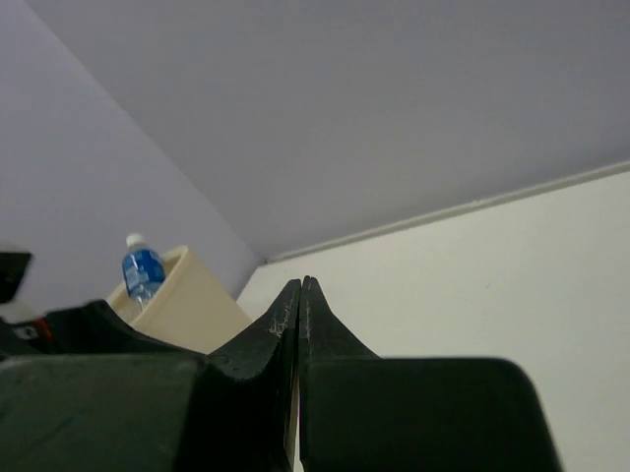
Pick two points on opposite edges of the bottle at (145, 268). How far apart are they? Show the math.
Real span ≈ 6.3 cm
Endpoints: (123, 274), (162, 265)
Span in pixels = √((162 − 123)² + (274 − 265)²) = 40 px
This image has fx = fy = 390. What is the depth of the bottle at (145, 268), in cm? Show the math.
Distance = focal length × real span / span in pixels = 390 × 6.3 / 40 = 61.4 cm
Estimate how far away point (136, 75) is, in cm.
84.3
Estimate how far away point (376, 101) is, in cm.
68.2
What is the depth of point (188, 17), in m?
0.701
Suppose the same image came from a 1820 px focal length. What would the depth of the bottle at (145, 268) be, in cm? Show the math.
Distance = focal length × real span / span in pixels = 1820 × 6.3 / 40 = 286.6 cm
